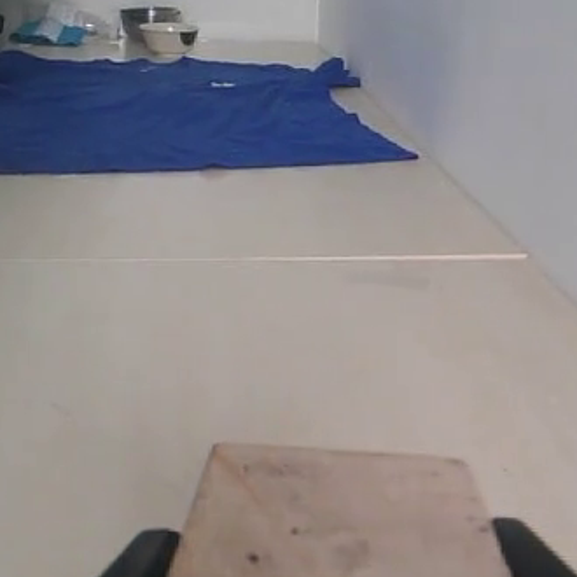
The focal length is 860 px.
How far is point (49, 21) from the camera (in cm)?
188.6
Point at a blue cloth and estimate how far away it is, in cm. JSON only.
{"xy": [48, 116], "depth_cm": 126.2}
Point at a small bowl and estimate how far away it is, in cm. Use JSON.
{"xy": [168, 37], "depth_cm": 179.3}
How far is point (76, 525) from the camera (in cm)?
47.1
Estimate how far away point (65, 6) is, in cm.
194.7
